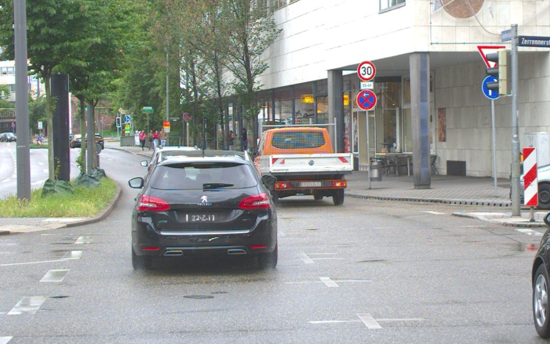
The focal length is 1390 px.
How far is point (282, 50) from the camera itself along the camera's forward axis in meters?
65.7

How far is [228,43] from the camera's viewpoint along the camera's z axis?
204ft

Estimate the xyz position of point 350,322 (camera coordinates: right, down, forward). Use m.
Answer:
(0.66, 1.32, 12.26)

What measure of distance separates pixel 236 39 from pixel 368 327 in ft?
169

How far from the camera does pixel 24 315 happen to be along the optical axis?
13.1 m

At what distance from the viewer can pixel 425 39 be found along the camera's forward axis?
127 feet

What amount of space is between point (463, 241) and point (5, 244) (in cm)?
723

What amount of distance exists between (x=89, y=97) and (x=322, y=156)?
1053cm

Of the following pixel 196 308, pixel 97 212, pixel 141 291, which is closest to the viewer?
pixel 196 308

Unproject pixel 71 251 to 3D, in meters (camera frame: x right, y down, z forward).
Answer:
(-2.98, 1.16, 20.38)

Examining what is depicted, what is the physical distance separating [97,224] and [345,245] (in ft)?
23.4

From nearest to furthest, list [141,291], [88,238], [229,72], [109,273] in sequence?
[141,291] < [109,273] < [88,238] < [229,72]

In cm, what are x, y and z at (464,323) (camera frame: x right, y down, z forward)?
(166, 132, 1216)

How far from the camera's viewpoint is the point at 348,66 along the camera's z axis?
47164mm

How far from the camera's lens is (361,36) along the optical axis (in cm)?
4554

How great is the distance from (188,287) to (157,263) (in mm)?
802

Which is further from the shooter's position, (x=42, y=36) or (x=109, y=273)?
(x=42, y=36)

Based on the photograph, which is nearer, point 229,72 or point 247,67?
point 247,67

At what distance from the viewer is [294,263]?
1803cm

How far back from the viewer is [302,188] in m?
32.7

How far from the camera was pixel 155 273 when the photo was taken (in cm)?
1607

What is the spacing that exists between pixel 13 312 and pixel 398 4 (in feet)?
95.9

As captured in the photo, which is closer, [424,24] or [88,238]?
[88,238]
